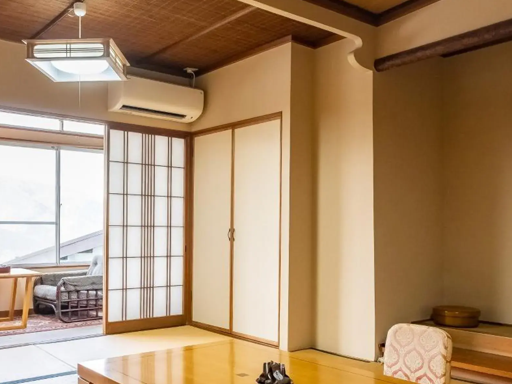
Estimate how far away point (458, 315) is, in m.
4.37
